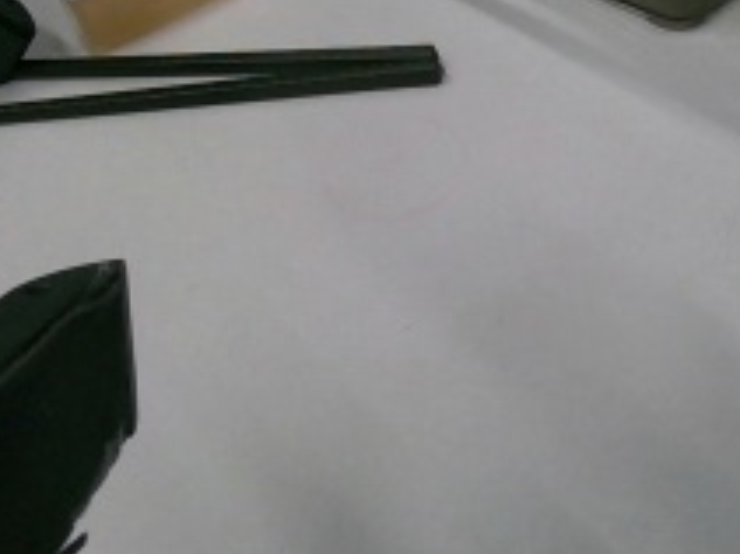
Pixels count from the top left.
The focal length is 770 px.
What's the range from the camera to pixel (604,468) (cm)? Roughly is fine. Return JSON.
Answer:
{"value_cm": 14}
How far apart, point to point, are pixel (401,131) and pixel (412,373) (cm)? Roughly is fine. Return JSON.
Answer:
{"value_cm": 8}
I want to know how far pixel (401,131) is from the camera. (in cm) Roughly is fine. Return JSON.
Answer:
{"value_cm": 21}
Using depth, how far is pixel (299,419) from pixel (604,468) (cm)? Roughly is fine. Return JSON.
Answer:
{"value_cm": 6}
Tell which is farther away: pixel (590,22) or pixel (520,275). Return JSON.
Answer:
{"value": "pixel (590,22)"}
